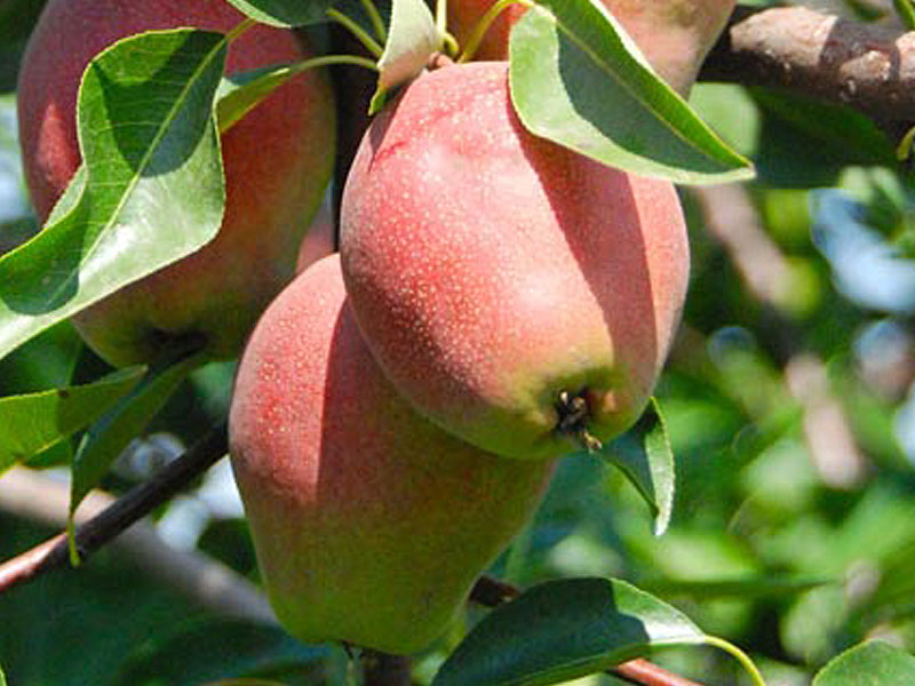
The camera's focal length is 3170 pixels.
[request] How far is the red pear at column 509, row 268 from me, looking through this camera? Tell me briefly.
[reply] 61.1 cm.
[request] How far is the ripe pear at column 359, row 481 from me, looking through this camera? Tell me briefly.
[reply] 66.1 cm.
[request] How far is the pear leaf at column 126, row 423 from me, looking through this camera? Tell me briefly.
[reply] 72.4 cm.
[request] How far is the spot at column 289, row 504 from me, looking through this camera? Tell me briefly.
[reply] 67.0 cm.
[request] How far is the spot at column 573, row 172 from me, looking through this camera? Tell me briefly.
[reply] 62.5 cm.
